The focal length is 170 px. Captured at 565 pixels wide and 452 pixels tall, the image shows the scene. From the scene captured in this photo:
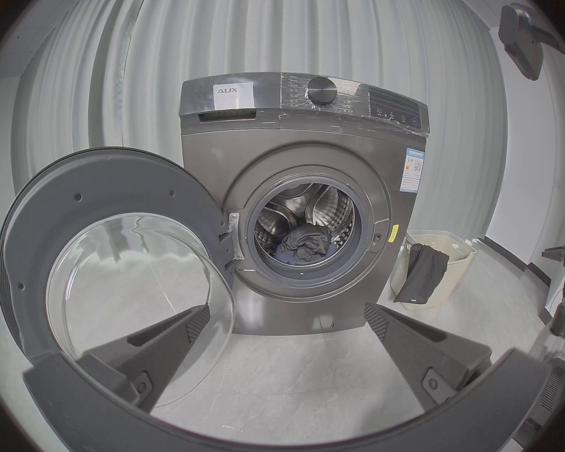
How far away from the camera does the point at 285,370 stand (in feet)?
1.56

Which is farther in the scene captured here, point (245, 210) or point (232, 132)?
point (245, 210)

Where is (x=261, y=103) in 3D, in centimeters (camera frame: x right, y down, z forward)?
(-4.1, -23.6, 26.9)

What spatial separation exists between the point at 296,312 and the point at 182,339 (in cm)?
53.4

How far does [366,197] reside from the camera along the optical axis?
38.0 centimetres

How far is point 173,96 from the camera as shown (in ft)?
2.11

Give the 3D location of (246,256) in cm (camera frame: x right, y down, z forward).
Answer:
(-9.7, 8.2, 43.8)

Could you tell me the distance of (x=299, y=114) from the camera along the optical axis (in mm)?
286

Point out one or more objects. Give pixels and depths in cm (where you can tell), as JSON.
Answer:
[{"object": "open door", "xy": [115, 253]}, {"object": "drum", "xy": [292, 203], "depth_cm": 67.5}]

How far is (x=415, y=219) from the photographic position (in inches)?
42.19

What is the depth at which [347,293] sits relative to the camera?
1.650ft

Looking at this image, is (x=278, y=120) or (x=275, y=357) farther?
(x=275, y=357)

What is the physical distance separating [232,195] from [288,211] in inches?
13.63

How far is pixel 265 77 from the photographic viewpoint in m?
0.26

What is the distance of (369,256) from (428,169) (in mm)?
1059

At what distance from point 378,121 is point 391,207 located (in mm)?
218

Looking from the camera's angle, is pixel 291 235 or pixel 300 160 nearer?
pixel 300 160

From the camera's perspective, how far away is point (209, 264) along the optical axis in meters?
0.25
